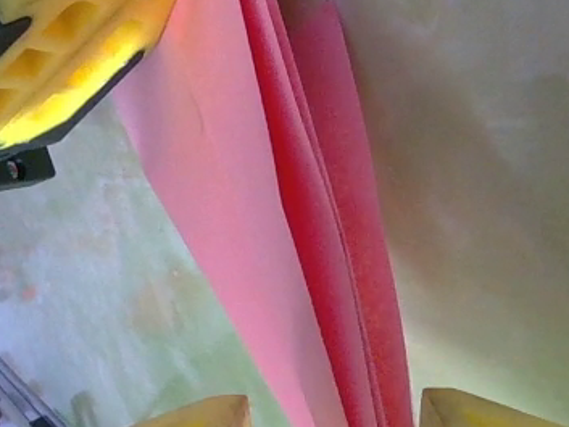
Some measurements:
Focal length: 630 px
relative depth the spot at pixel (36, 153) wrt the spot at pixel (460, 7) (centimetres)	9.6
measured depth of the paper at (239, 160) (centimetres)	12.6
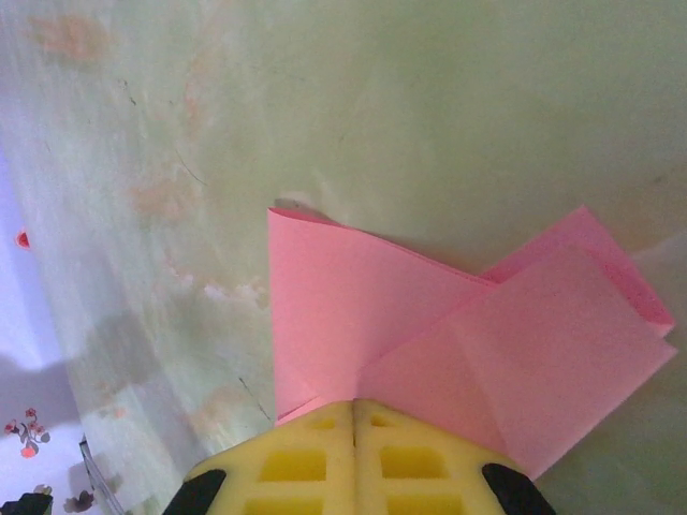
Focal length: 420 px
relative depth the spot at pixel (260, 299) wrt the spot at pixel (334, 186) (centimetres)	3.3
measured depth of the paper plane at (429, 322) (centimetres)	7.4
